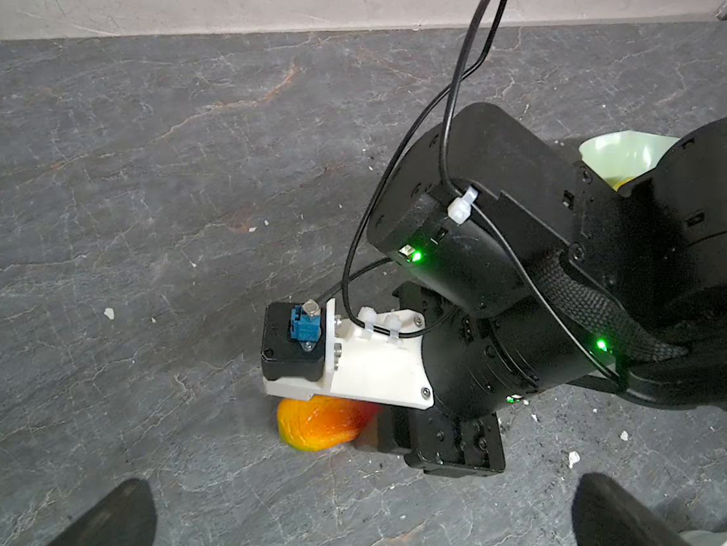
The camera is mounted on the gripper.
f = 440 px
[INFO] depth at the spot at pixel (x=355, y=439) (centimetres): 31.9
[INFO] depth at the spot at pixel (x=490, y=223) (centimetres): 16.1
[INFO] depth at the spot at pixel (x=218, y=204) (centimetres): 40.6
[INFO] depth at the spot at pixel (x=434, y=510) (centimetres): 31.4
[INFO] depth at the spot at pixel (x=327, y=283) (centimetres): 38.4
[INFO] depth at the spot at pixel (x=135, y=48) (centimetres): 48.6
